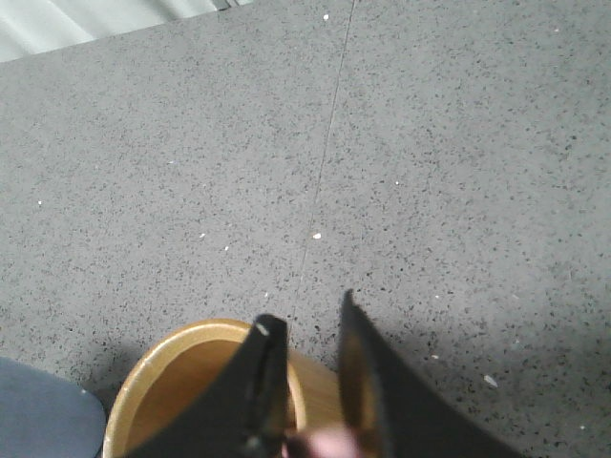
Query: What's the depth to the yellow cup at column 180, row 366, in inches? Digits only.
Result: 7.7
